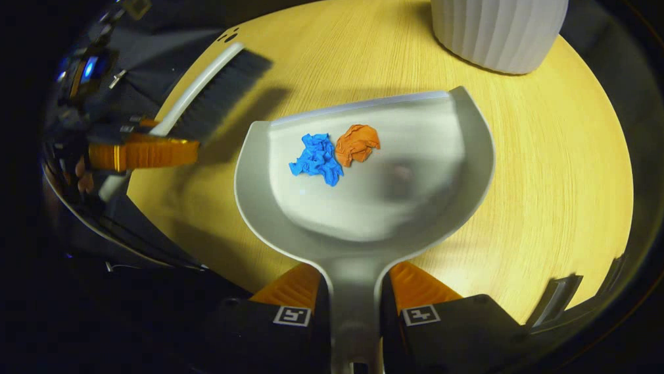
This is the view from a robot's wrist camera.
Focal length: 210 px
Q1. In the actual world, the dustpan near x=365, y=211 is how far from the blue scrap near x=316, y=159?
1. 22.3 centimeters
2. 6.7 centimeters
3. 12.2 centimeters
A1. 2.

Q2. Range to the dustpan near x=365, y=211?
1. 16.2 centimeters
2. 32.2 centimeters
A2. 1.

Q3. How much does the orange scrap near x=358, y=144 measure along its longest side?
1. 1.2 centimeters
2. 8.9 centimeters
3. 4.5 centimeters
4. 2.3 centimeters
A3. 3.

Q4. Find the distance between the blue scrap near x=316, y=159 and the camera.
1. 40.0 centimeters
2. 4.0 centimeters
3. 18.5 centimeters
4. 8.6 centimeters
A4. 3.

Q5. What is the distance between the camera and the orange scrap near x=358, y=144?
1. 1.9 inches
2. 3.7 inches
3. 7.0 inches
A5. 3.

